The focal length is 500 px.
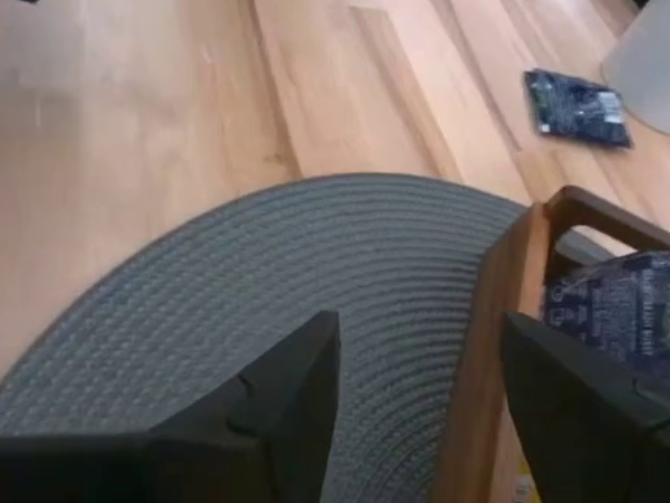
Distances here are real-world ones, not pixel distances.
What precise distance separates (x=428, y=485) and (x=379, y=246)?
10.6 cm

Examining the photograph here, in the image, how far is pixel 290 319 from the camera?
8.30 inches

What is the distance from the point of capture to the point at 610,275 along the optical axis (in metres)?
0.191

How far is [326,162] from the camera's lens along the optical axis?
0.260 meters

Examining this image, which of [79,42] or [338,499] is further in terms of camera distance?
[79,42]

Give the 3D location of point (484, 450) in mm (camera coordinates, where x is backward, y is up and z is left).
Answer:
(-159, -65, -49)

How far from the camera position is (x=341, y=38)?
0.315 metres

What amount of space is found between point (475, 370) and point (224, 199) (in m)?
0.132

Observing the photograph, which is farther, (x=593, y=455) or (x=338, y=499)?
(x=338, y=499)

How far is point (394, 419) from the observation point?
19.9 cm

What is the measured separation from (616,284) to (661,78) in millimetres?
240

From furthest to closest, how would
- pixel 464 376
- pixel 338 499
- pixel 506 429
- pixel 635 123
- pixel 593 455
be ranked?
pixel 635 123
pixel 464 376
pixel 338 499
pixel 506 429
pixel 593 455

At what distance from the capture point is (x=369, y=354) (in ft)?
0.694

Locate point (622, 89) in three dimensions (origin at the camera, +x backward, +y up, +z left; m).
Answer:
(-0.364, 0.124, -0.219)

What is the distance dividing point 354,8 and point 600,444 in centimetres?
32.9

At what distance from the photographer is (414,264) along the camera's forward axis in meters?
0.240

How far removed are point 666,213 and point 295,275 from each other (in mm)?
257

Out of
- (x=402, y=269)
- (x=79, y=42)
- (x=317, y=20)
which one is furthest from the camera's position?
(x=317, y=20)

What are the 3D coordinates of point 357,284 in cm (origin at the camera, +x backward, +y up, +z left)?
(-22.7, -1.5, -1.0)

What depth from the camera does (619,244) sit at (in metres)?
0.287

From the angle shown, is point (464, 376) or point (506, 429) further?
point (464, 376)

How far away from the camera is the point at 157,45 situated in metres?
0.271

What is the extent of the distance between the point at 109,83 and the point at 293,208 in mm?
109
